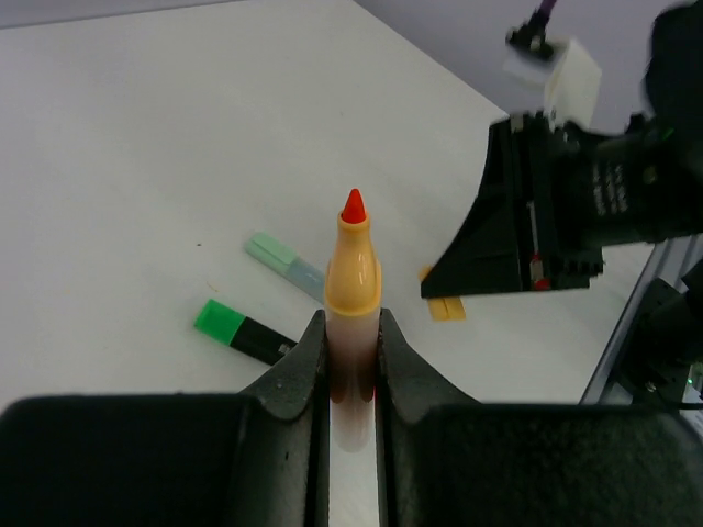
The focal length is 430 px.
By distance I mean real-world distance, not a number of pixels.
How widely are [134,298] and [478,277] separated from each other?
257mm

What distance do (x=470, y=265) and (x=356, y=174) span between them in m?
0.27

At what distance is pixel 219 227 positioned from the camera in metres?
0.40

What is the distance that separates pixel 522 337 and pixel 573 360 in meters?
0.06

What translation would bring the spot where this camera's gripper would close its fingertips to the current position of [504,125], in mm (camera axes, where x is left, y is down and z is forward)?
(-82, -95, 86)

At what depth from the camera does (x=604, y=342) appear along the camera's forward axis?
46.3 centimetres

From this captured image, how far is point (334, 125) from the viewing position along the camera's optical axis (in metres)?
0.54

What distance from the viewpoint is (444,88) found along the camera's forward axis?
69.0 centimetres

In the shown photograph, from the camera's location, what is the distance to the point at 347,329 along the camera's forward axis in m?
0.11

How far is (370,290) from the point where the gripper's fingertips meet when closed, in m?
0.05

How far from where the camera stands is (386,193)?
0.49 m

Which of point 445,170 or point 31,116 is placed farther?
point 445,170

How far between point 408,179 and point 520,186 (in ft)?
0.98

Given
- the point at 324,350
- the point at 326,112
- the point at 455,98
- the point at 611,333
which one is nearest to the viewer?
the point at 324,350

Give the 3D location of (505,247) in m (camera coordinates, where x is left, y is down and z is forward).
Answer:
(-0.084, -0.010, 0.245)

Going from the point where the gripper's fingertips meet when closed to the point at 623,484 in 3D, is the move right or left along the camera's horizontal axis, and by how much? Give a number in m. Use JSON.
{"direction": "right", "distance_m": 0.021}

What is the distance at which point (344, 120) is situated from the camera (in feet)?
1.82

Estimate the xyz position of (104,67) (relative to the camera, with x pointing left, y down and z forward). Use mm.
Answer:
(283, -221, 476)

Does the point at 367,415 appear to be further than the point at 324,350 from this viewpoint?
Yes

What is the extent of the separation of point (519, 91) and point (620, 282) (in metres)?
0.39

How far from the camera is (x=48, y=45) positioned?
47.0cm

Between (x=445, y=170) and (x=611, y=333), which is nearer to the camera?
(x=611, y=333)

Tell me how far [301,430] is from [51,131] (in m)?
0.47

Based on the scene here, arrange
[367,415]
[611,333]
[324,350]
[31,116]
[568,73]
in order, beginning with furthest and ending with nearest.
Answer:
[611,333] > [31,116] > [568,73] > [367,415] > [324,350]

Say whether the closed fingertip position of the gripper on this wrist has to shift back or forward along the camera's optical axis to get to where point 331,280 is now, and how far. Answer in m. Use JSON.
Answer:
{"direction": "back", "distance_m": 0.047}

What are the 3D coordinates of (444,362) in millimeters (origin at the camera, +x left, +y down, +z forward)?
(-77, 87, 385)

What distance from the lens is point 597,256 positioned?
246 millimetres
